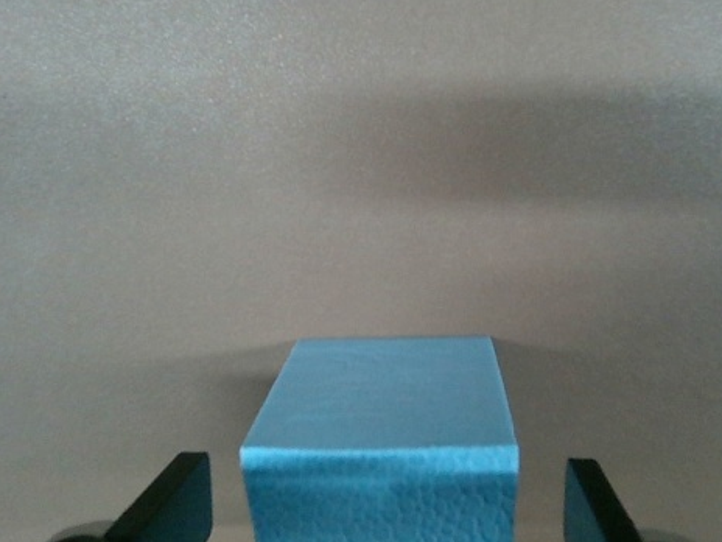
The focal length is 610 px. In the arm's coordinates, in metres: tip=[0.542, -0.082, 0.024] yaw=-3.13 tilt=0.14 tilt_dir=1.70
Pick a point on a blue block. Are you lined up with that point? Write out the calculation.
Blue block: pixel (383, 508)
Where the gripper would land: (388, 493)
Offset right in the image ≈ 0.001 m
Offset up in the image ≈ 0.021 m, after correcting for the viewing angle (in raw pixels, the point is below the landing spot)
Image right, in the arm's axes = (cos(yaw), sin(yaw)) = (cos(-3.13), sin(-3.13)) = (-1.000, -0.012)
Image up, in the arm's axes = (-sin(yaw), cos(yaw)) = (0.012, -1.000)
Move = offset right * image right + offset up * image up = 0.001 * (-1.000, -0.012) + 0.021 * (0.012, -1.000) = (-0.001, -0.021) m
Target = tip + move = (0.542, -0.082) + (-0.001, -0.021) = (0.541, -0.103) m
Length of the move = sqrt((-0.001)^2 + (-0.021)^2) = 0.021 m
Lined up (within 0.02 m)? 0.021 >= 0.02, so no
